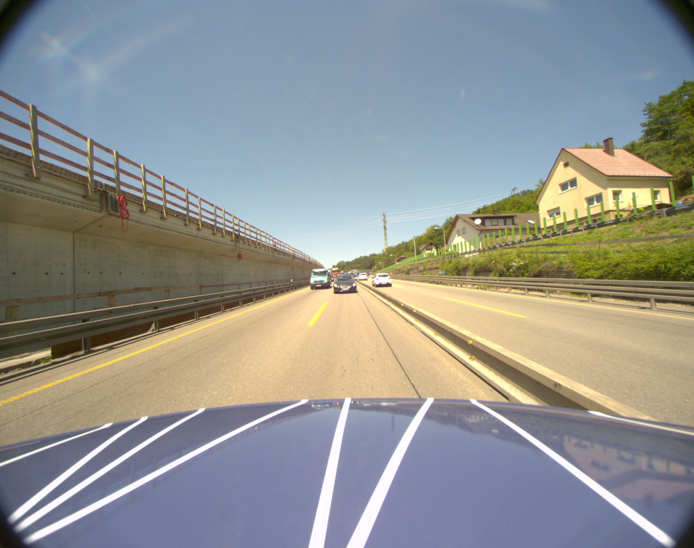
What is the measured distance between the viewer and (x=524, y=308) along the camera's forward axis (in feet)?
31.6

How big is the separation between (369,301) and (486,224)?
38.8 m

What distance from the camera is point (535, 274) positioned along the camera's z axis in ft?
46.6

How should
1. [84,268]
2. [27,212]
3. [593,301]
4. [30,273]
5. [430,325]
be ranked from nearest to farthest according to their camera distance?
[430,325], [27,212], [30,273], [84,268], [593,301]

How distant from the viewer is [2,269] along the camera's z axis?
6635 millimetres

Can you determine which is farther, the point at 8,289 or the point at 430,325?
the point at 8,289

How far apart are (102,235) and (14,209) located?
273 centimetres

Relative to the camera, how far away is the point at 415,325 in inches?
264

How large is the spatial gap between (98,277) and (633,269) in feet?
67.2

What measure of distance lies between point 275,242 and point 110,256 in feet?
62.5

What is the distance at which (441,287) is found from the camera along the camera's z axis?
72.2 ft

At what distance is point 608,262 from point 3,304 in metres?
21.1

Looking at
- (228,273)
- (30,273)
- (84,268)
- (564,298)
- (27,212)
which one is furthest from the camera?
(228,273)

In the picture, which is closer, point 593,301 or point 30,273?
point 30,273

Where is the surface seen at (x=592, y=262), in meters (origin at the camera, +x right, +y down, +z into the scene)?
(11.46, -0.65, 11.44)

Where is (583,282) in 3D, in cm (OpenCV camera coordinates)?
(971, 25, 1010)

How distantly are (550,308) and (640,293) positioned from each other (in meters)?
2.34

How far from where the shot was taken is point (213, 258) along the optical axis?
17186mm

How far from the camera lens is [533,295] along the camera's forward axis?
13.6 m

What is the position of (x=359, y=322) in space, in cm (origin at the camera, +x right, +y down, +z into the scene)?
(38, 154, 820)

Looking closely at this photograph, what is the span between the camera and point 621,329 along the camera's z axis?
6105 mm

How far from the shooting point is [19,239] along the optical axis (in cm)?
701
